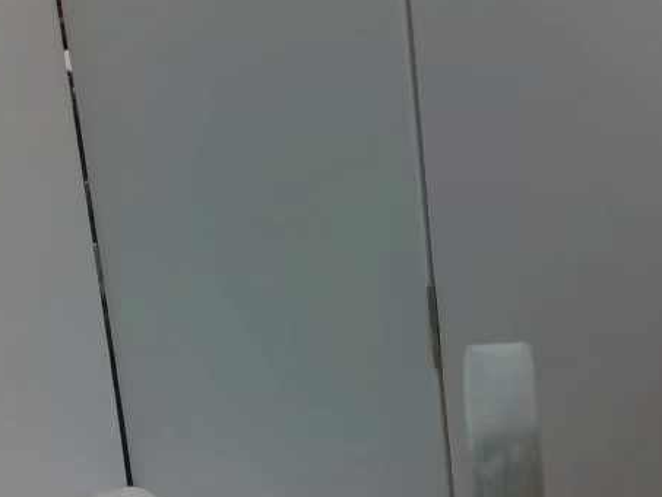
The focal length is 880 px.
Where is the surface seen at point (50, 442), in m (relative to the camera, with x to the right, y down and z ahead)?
(-0.249, 0.172, 0.775)

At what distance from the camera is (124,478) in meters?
0.82

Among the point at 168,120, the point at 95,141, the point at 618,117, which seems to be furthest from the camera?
the point at 95,141

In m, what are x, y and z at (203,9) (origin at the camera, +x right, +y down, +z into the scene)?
(-0.086, -0.160, 0.599)

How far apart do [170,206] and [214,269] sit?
0.226 ft

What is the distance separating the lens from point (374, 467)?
54.8 centimetres

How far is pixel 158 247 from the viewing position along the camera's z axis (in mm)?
704

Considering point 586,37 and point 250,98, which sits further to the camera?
point 250,98

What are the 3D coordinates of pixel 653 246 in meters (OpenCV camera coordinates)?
(0.136, -0.001, 0.383)

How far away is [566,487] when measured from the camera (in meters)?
0.44

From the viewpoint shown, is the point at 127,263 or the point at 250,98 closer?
the point at 250,98

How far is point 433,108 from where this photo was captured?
1.510ft

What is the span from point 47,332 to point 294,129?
347 millimetres

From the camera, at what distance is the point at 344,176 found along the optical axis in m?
0.52

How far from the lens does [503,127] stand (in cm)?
43.0

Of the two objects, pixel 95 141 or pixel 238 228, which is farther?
pixel 95 141

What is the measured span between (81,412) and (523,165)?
518mm

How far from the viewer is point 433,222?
0.47m

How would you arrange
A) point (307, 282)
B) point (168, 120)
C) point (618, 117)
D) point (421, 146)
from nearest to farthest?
point (618, 117), point (421, 146), point (307, 282), point (168, 120)

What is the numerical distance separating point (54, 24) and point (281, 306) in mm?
347

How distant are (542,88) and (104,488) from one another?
580mm

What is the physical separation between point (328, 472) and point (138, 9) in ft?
1.20

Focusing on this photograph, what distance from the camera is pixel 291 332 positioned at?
1.930 feet
